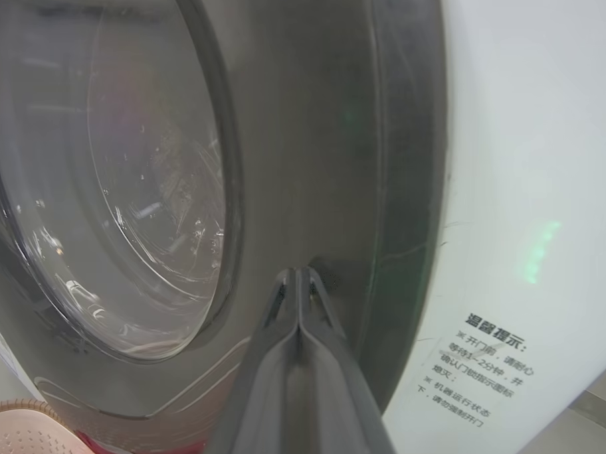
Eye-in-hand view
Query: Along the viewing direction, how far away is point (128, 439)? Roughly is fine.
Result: The camera is 22 cm from point (128, 439).
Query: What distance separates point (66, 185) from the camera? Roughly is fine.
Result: I'd estimate 28 cm.
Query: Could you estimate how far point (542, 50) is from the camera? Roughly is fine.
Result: 11 cm.
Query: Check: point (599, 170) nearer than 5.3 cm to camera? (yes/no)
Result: no
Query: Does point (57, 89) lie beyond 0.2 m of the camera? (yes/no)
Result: yes
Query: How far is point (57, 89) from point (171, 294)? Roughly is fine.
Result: My estimate is 18 cm.
